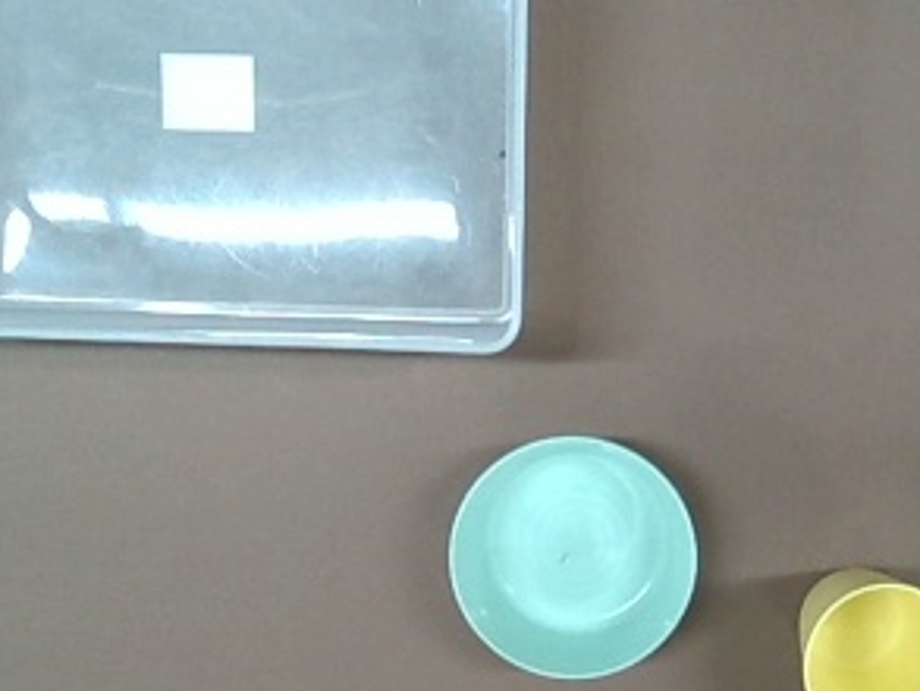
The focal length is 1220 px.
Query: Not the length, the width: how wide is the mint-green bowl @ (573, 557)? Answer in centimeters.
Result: Maybe 12.5 cm.
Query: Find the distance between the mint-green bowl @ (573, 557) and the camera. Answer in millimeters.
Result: It's roughly 633 mm from the lens.
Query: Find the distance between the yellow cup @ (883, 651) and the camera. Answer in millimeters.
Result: That's 605 mm.
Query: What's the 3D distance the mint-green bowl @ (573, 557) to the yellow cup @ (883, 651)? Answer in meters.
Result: 0.165 m or so.
